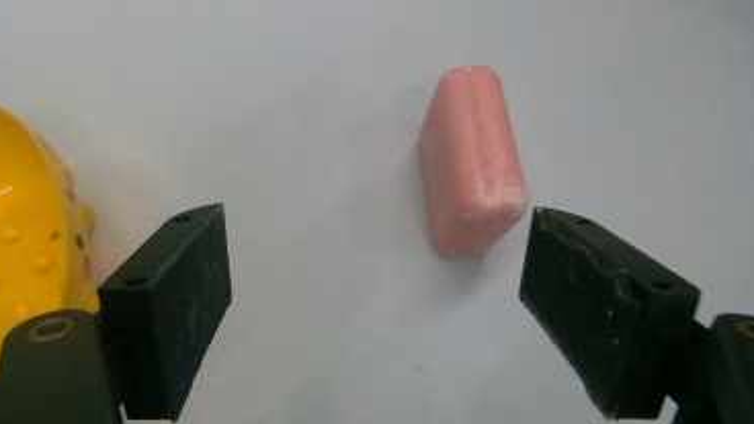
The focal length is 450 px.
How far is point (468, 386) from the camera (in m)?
0.20
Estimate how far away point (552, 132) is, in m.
0.26
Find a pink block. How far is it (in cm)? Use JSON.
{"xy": [470, 158], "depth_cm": 18.3}
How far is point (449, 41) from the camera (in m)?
0.28
